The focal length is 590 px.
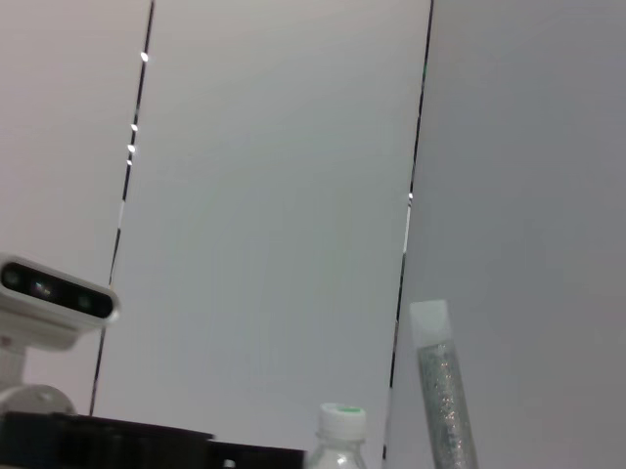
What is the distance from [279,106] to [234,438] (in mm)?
453

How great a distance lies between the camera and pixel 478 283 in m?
0.724

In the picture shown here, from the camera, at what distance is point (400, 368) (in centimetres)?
85.2

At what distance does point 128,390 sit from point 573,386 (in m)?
0.517

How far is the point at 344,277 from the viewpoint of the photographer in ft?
2.787

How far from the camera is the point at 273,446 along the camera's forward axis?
80.4 centimetres

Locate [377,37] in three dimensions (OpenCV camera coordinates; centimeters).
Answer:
(8.5, -29.3, 87.8)

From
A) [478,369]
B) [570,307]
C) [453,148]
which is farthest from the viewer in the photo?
[453,148]

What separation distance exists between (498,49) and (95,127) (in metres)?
0.515

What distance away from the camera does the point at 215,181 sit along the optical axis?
793 mm

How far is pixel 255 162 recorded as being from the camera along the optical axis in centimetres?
81.2

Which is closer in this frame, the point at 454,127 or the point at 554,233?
the point at 554,233

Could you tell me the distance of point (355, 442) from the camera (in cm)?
38.4

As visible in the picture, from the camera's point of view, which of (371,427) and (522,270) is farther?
(371,427)

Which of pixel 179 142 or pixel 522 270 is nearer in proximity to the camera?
pixel 522 270

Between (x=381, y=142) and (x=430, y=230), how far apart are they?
0.152 m

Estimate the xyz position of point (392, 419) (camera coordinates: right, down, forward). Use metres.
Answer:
(0.105, 0.263, 0.852)

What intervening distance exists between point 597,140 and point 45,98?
24.68 inches

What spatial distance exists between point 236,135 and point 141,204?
156 mm

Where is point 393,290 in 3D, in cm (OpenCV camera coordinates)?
(10.9, 8.1, 87.3)

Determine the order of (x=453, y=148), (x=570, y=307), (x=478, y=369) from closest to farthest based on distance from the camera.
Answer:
(x=570, y=307) → (x=478, y=369) → (x=453, y=148)

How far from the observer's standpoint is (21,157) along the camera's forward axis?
0.714m

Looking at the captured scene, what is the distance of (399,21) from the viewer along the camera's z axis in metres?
0.892
